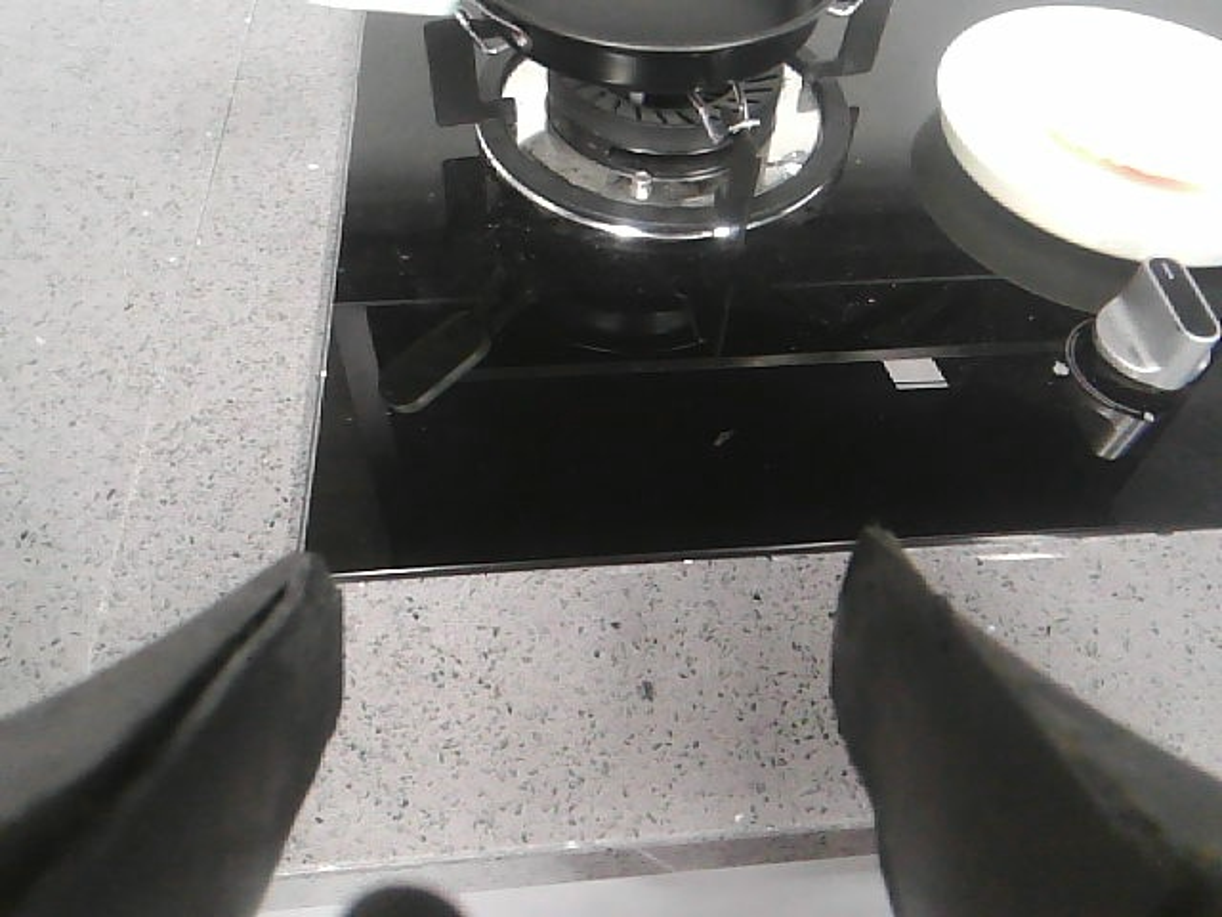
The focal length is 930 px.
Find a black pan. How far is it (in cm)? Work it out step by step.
Location: (646, 46)
Edges: (520, 46), (800, 46)
Size in the image = 800 - 520 = 280 px
Physical size ≈ 10.9 cm
Depth = focal length * physical size / size in the image = 930 * 10.9 / 280 = 36.2 cm
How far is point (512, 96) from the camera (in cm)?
43.3
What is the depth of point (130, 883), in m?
0.071
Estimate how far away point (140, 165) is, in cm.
43.4
